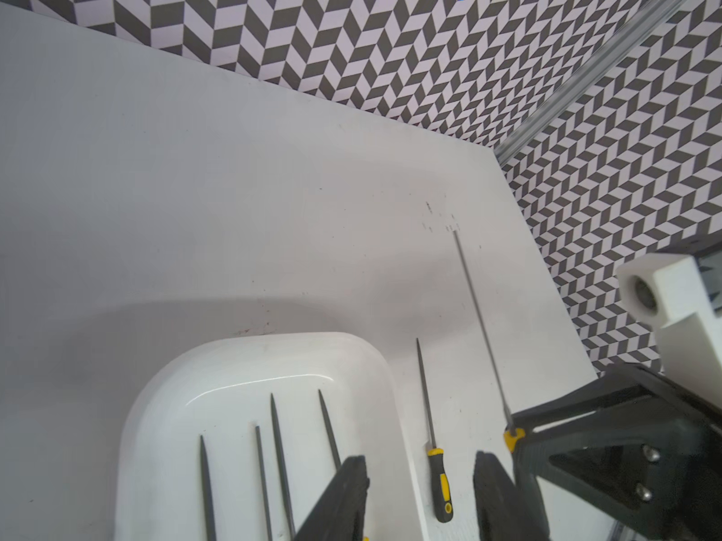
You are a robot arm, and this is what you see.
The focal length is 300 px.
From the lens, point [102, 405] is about 22.0 cm away.
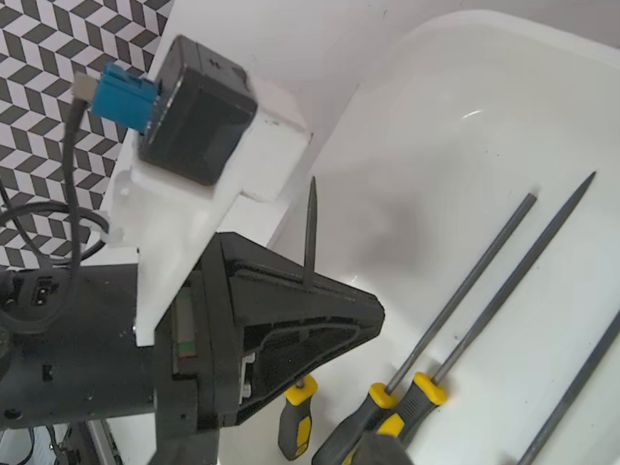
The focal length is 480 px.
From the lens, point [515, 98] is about 23.5 cm away.
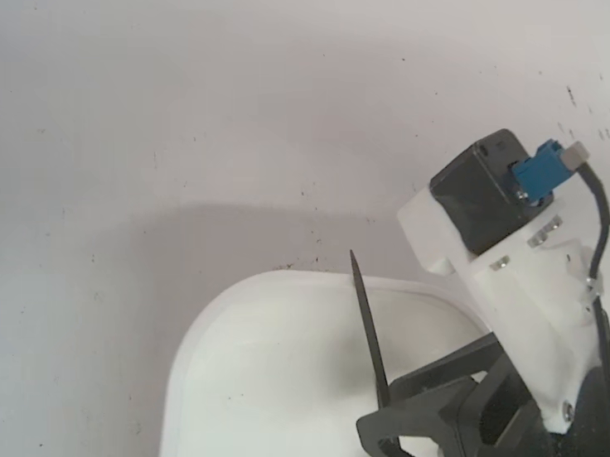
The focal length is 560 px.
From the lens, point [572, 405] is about 18.6 cm away.
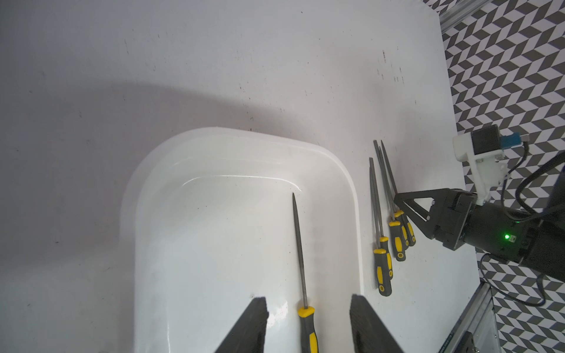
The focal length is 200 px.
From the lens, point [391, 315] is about 32.4 cm away.
